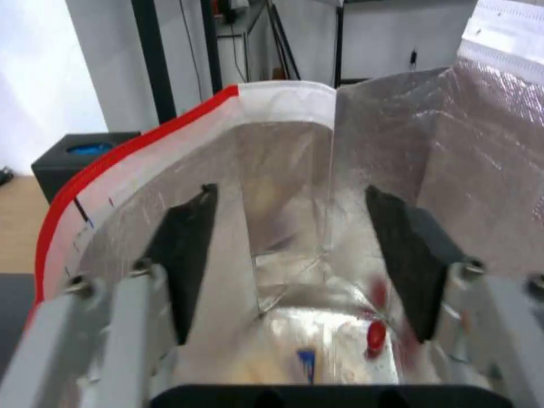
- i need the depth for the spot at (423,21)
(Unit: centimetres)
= 250.0
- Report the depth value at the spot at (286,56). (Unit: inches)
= 105.0
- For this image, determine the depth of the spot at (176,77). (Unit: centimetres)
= 105.1
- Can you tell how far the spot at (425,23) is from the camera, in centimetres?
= 250.3
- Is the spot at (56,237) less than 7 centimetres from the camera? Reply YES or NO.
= NO
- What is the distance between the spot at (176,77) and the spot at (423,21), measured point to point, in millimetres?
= 2420
